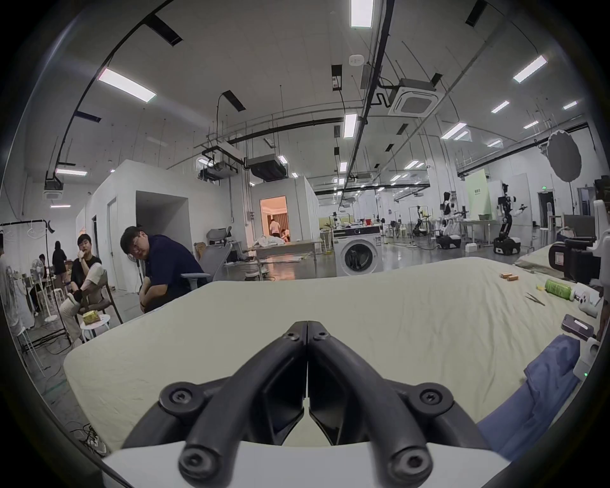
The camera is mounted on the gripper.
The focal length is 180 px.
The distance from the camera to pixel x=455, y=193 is 521.9 cm.
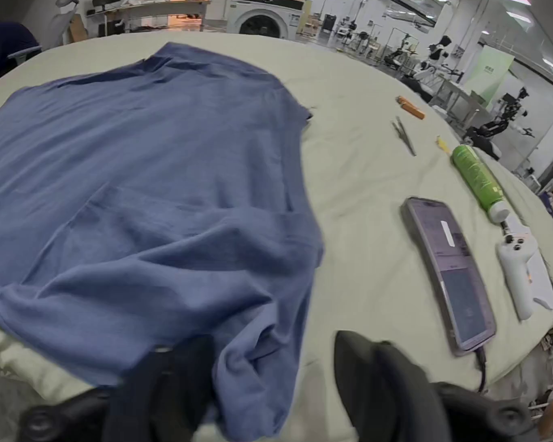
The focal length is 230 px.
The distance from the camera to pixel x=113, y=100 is 25.8 cm.
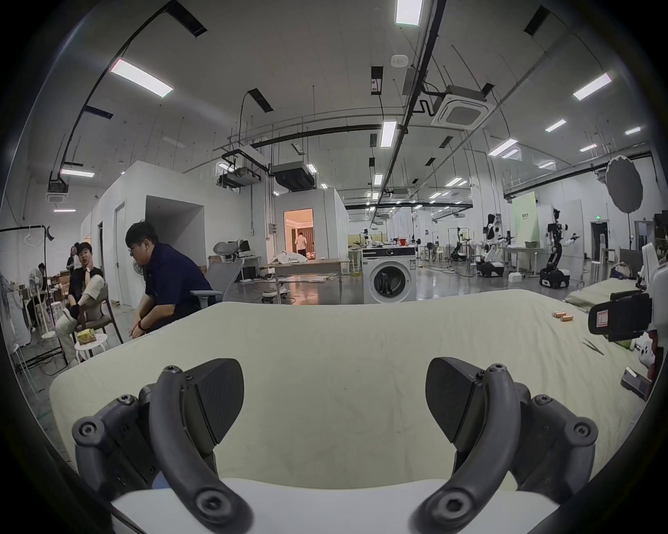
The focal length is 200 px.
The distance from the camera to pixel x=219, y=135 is 523.9 cm.
